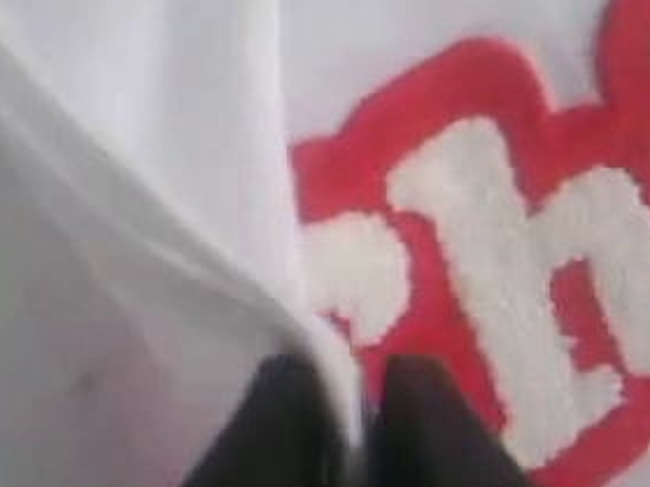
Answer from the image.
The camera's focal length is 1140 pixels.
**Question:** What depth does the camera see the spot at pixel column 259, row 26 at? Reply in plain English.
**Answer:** Relative to the camera, the spot at pixel column 259, row 26 sits at a depth of 6.5 inches.

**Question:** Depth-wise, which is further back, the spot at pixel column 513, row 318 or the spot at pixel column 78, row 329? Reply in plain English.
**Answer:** When the spot at pixel column 513, row 318 and the spot at pixel column 78, row 329 are compared by camera distance, the farther is the spot at pixel column 513, row 318.

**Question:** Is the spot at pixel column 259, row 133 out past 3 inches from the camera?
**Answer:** yes

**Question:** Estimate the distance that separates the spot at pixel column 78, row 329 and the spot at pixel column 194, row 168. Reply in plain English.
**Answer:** Taking depth into account, the spot at pixel column 78, row 329 and the spot at pixel column 194, row 168 are 1.1 inches apart.

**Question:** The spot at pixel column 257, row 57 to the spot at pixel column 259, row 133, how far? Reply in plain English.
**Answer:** Taking depth into account, the spot at pixel column 257, row 57 and the spot at pixel column 259, row 133 are 0.4 inches apart.

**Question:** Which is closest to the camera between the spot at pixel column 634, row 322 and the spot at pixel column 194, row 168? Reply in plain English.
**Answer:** Out of the spot at pixel column 634, row 322 and the spot at pixel column 194, row 168, closest to the camera is the spot at pixel column 194, row 168.

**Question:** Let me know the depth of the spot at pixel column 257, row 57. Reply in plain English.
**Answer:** The depth at the spot at pixel column 257, row 57 is 6.5 inches.

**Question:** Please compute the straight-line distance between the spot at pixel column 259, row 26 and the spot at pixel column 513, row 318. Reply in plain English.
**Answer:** distance from the spot at pixel column 259, row 26 to the spot at pixel column 513, row 318 is roughly 2.6 inches

